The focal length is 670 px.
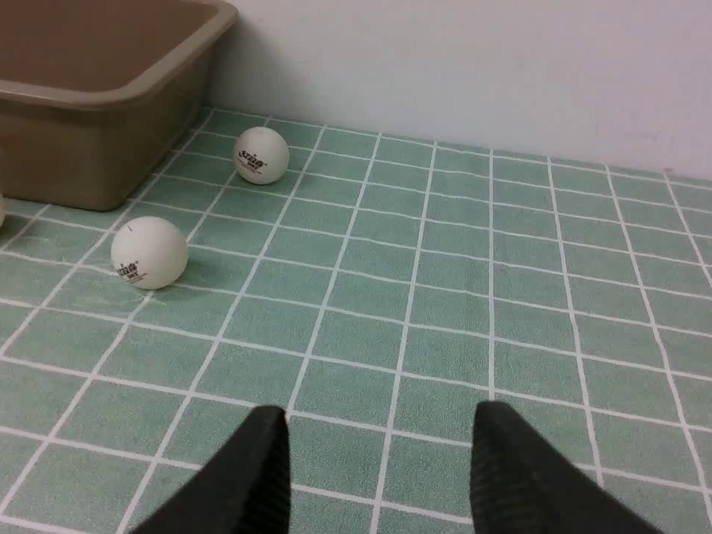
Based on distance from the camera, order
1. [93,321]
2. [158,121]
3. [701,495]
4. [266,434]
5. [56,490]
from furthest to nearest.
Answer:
1. [158,121]
2. [93,321]
3. [701,495]
4. [56,490]
5. [266,434]

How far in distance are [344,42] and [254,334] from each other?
0.961 feet

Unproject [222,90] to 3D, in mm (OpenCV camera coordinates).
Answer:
(-116, -153, 587)

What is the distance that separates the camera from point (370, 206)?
478 mm

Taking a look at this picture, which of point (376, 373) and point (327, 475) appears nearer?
point (327, 475)

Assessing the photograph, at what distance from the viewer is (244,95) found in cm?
58.7

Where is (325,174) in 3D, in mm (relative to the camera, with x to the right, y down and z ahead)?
(-23, -70, 513)

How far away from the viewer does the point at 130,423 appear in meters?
0.301

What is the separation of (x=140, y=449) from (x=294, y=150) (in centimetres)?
30.8

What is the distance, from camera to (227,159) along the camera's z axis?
516 mm

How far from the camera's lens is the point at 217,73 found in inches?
22.78

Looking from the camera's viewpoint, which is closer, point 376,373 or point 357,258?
point 376,373

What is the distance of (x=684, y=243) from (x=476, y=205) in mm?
149

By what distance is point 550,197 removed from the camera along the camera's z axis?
20.29 inches

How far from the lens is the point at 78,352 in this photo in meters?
0.334

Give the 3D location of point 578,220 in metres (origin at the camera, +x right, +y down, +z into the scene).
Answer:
(0.162, -0.034, 0.491)

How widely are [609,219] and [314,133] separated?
24.6 cm

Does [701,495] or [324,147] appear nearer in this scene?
[701,495]

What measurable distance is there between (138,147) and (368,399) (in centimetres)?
22.9

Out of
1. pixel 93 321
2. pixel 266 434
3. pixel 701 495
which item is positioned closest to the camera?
pixel 266 434

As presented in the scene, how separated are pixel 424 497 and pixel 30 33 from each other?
495 millimetres

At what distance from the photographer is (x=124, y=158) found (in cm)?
41.9

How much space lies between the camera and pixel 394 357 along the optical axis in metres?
0.351
